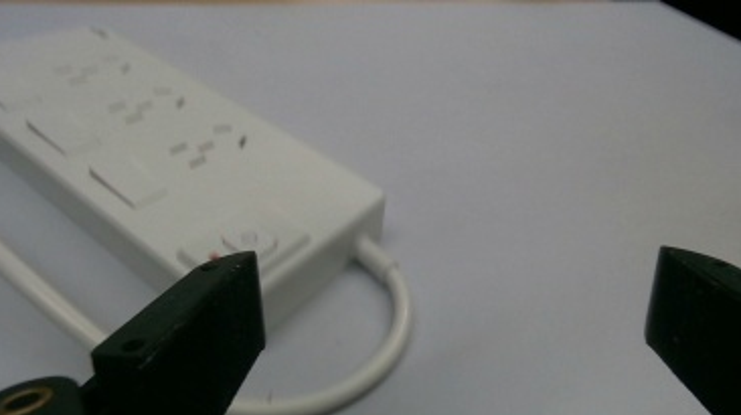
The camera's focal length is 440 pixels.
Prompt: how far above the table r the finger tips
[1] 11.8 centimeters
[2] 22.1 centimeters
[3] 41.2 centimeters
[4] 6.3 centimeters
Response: [4]

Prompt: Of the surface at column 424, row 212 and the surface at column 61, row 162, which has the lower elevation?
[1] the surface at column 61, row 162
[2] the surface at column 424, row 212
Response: [2]

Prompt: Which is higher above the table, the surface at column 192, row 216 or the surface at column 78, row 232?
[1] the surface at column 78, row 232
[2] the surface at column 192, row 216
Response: [2]

